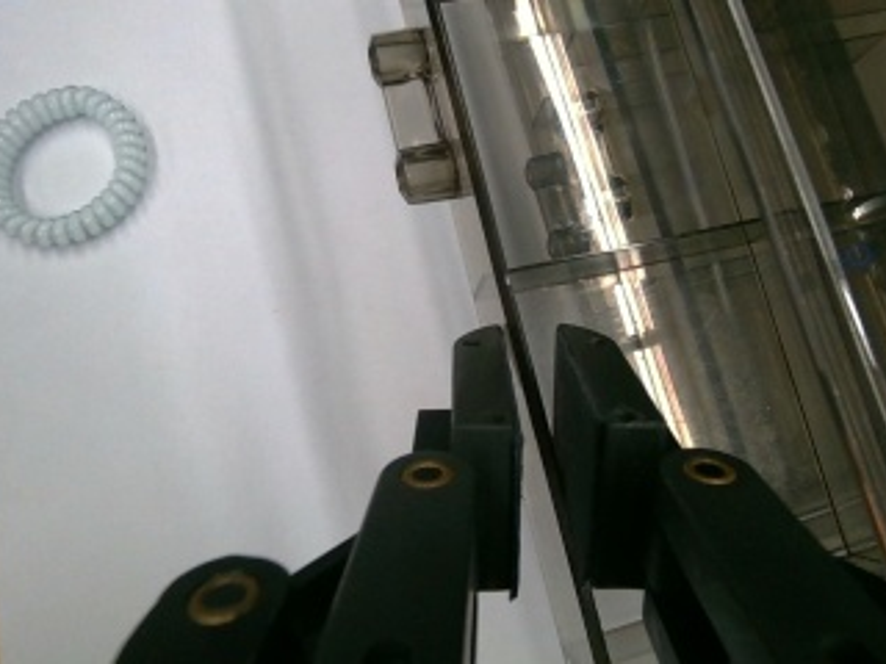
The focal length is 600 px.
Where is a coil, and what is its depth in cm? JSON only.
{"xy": [65, 103], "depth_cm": 19.5}
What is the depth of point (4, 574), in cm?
17.6
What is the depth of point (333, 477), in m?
0.189
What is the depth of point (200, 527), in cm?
18.3
